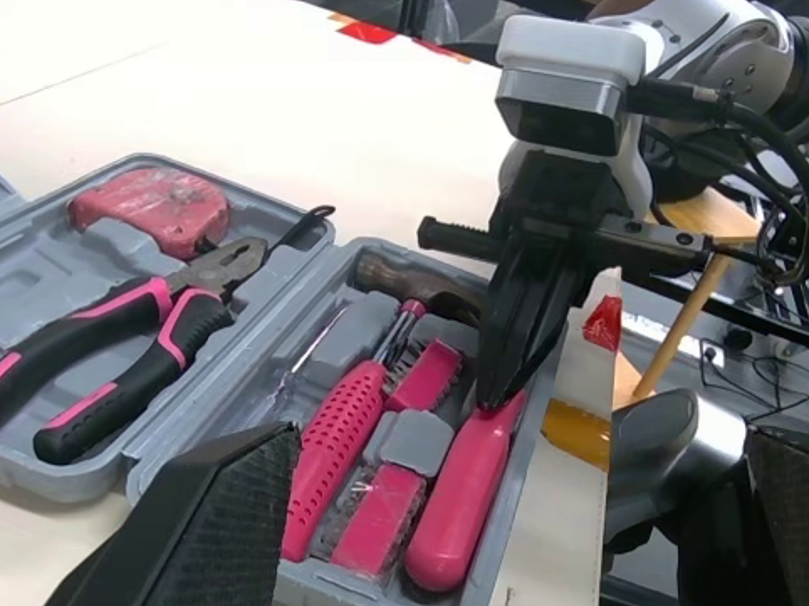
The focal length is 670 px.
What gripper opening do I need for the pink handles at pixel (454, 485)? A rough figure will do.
about 2 cm

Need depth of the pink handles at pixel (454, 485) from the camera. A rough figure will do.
about 24 cm

